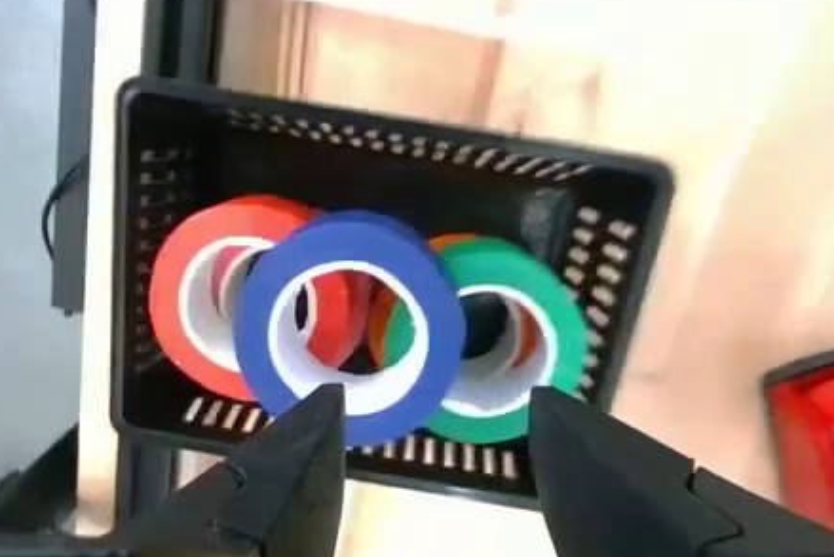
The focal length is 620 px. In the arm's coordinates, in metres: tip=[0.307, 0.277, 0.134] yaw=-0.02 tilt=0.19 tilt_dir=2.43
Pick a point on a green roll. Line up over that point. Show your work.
Green roll: pixel (508, 343)
Where the gripper would land: (458, 349)
Offset right in the picture ≈ 0.015 m
Offset up in the picture ≈ -0.014 m
Picture right, in the arm's axes = (cos(yaw), sin(yaw)) = (cos(-0.02), sin(-0.02)) = (1.000, -0.020)
Picture up, in the arm's axes = (-sin(yaw), cos(yaw)) = (0.020, 1.000)
Move = offset right · picture right + offset up · picture up = 0.015 · (1.000, -0.020) + (-0.014) · (0.020, 1.000) = (0.015, -0.014) m
New position = tip + move = (0.307, 0.277) + (0.015, -0.014) = (0.322, 0.263) m
Length of the move = √(0.015² + (-0.014)²) = 0.021 m
Already lined up (within 0.02 m)? 0.021 ≥ 0.02, so no
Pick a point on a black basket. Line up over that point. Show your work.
Black basket: pixel (384, 132)
Where the gripper would land: (458, 349)
Offset right in the picture ≈ -0.021 m
Offset up in the picture ≈ 0.056 m
Picture right, in the arm's axes = (cos(yaw), sin(yaw)) = (cos(-0.02), sin(-0.02)) = (1.000, -0.020)
Picture up, in the arm's axes = (-sin(yaw), cos(yaw)) = (0.020, 1.000)
Move = offset right · picture right + offset up · picture up = -0.021 · (1.000, -0.020) + 0.056 · (0.020, 1.000) = (-0.020, 0.056) m
New position = tip + move = (0.307, 0.277) + (-0.020, 0.056) = (0.287, 0.333) m
Length of the move = √((-0.020)² + 0.056²) = 0.059 m
Already lined up (within 0.02 m)? 0.059 ≥ 0.02, so no
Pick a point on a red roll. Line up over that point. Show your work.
Red roll: pixel (204, 295)
Where the gripper would land: (458, 349)
Offset right in the picture ≈ -0.078 m
Offset up in the picture ≈ 0.008 m
Picture right, in the arm's axes = (cos(yaw), sin(yaw)) = (cos(-0.02), sin(-0.02)) = (1.000, -0.020)
Picture up, in the arm's axes = (-sin(yaw), cos(yaw)) = (0.020, 1.000)
Move = offset right · picture right + offset up · picture up = -0.078 · (1.000, -0.020) + 0.008 · (0.020, 1.000) = (-0.078, 0.010) m
New position = tip + move = (0.307, 0.277) + (-0.078, 0.010) = (0.229, 0.287) m
Length of the move = √((-0.078)² + 0.010²) = 0.079 m
Already lined up (within 0.02 m)? 0.079 ≥ 0.02, so no
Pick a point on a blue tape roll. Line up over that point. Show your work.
Blue tape roll: pixel (348, 324)
Where the gripper would land: (458, 349)
Offset right in the picture ≈ -0.034 m
Offset up in the picture ≈ 0.000 m
Picture right, in the arm's axes = (cos(yaw), sin(yaw)) = (cos(-0.02), sin(-0.02)) = (1.000, -0.020)
Picture up, in the arm's axes = (-sin(yaw), cos(yaw)) = (0.020, 1.000)
Move = offset right · picture right + offset up · picture up = -0.034 · (1.000, -0.020) + 0.000 · (0.020, 1.000) = (-0.034, 0.001) m
New position = tip + move = (0.307, 0.277) + (-0.034, 0.001) = (0.273, 0.278) m
Length of the move = √((-0.034)² + 0.001²) = 0.034 m
Already lined up (within 0.02 m)? 0.034 ≥ 0.02, so no
